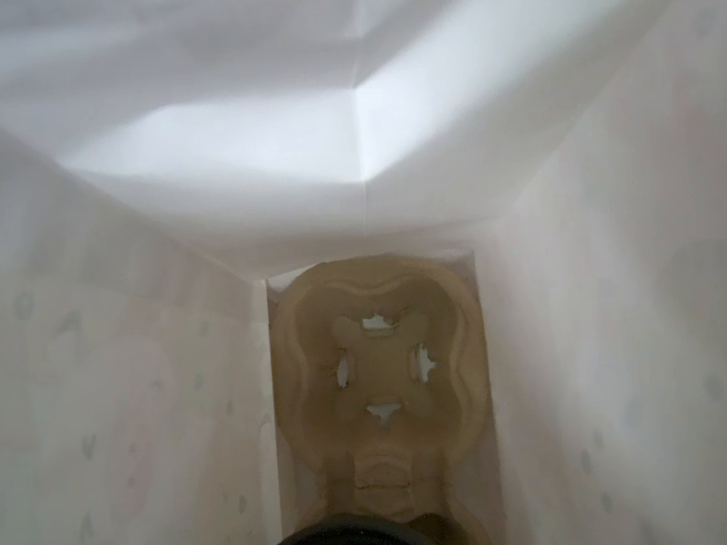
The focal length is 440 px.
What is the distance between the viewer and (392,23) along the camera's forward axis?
0.067 meters

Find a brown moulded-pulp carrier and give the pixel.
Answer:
[378,364]

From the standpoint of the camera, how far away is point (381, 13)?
6.5 cm

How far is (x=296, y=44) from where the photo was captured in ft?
0.224

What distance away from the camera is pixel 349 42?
69mm
